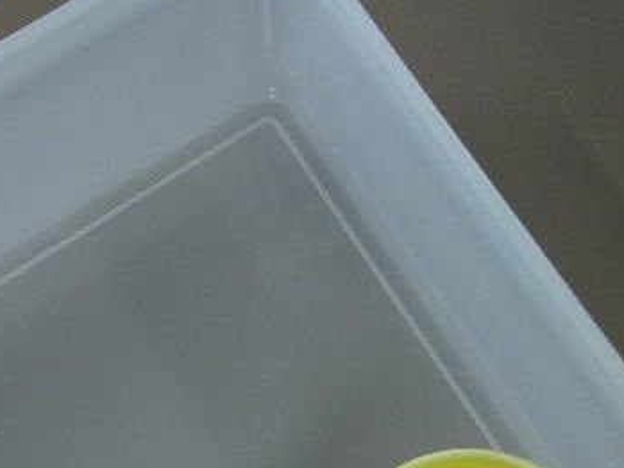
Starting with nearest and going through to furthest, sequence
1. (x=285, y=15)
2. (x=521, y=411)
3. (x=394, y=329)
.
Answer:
(x=285, y=15)
(x=521, y=411)
(x=394, y=329)

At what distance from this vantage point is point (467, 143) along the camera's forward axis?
0.958 feet

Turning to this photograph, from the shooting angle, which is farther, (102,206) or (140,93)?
(102,206)

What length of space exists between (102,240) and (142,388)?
0.052 metres

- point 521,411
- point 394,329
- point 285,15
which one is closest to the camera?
point 285,15

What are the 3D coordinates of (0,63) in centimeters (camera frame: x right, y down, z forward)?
(-7.3, -4.0, 19.1)

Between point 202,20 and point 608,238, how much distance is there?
0.508 feet

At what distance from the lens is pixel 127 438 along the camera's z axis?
268mm

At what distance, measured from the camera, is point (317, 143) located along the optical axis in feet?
0.944

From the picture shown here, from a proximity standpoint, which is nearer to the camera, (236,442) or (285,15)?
(285,15)

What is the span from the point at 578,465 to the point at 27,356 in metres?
0.173

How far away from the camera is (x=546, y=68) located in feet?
0.978

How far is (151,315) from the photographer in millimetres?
277

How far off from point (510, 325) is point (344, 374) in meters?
0.072

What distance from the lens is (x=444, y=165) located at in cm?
19.2

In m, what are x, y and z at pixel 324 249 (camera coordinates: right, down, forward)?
(0.004, 0.005, 0.282)

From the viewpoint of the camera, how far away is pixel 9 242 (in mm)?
277

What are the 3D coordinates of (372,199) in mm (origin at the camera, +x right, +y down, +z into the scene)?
(20, -12, 275)

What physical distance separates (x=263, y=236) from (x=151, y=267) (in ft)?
0.129

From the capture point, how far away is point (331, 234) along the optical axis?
0.928ft

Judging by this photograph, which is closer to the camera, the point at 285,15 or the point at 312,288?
the point at 285,15

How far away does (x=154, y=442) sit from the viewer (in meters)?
0.268

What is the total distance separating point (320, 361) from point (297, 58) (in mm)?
98
